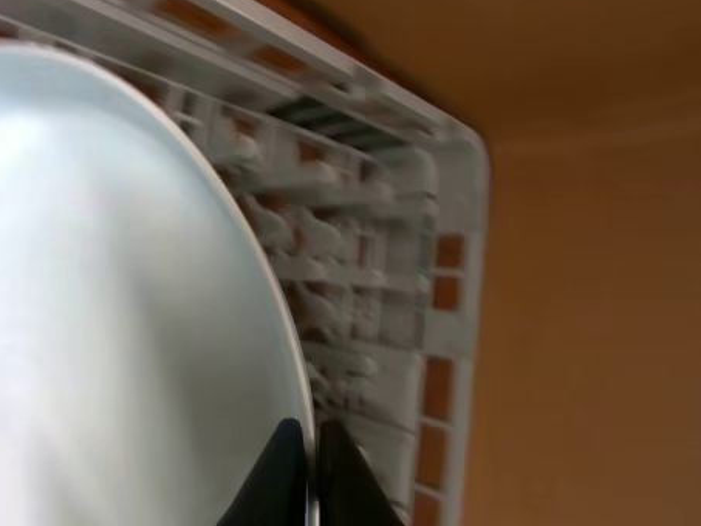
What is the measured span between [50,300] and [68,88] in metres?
0.054

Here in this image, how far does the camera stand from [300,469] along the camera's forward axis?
7.9 centimetres

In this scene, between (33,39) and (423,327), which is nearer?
(33,39)

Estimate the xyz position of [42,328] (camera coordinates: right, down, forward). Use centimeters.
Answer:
(-8.2, 1.7, 12.6)

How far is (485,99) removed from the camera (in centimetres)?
49.3

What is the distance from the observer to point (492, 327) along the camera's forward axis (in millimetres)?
534

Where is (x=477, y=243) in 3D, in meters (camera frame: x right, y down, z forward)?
(0.097, -0.015, 0.396)

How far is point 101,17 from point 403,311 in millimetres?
298

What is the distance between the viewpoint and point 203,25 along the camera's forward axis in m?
0.232

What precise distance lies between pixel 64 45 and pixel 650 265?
491mm

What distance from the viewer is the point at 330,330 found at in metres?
0.390

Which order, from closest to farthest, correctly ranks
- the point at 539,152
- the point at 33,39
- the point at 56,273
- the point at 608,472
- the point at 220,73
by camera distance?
the point at 56,273, the point at 33,39, the point at 220,73, the point at 608,472, the point at 539,152

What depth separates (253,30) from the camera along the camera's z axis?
230 millimetres

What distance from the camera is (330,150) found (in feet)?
1.208

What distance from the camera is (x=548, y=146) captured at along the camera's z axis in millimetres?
535

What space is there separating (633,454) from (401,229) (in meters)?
0.290

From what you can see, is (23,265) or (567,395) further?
(567,395)

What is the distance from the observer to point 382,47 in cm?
41.1

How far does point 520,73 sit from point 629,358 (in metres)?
0.275

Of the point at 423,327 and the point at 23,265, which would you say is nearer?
the point at 23,265

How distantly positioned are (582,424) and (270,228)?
35.7cm

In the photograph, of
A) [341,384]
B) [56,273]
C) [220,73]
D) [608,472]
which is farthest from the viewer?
[608,472]

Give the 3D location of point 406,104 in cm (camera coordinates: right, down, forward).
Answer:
(3.4, -9.9, 31.6)
